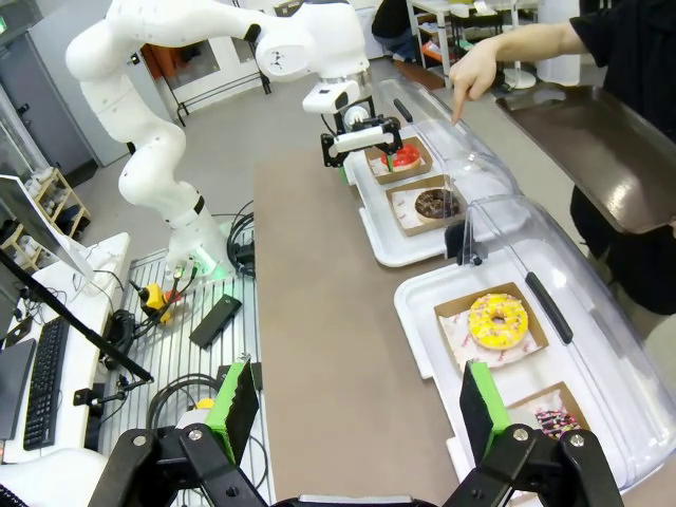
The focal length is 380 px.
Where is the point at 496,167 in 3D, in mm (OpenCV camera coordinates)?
(260, -154, 580)

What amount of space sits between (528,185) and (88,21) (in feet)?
12.809

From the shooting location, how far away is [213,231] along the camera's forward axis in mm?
1000

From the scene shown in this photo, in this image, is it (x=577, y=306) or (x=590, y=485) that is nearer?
(x=590, y=485)

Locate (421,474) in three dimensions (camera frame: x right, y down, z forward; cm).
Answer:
(11.3, 28.9, 45.4)

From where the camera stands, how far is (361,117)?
0.580 m

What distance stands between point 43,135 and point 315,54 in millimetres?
4148

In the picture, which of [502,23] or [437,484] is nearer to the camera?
[437,484]

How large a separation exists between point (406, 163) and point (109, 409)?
3.129ft

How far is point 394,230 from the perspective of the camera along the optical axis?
75.7 centimetres

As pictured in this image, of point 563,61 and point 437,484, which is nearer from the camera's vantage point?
point 437,484

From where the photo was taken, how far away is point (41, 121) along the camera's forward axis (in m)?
2.956

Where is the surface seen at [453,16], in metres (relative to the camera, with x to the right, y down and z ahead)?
(0.880, -1.871, 2.414)

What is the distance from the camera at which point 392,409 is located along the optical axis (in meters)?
0.529

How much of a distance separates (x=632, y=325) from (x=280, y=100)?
3.604 metres

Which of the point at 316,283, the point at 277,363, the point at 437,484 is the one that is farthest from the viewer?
the point at 316,283

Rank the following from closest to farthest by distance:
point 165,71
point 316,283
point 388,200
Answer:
point 316,283, point 388,200, point 165,71

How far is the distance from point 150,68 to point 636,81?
412.3 cm

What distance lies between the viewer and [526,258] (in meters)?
0.622

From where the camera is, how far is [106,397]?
2.458 ft

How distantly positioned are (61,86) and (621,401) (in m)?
4.457

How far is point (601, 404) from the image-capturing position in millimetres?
421

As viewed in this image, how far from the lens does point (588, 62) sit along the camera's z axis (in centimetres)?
293.6
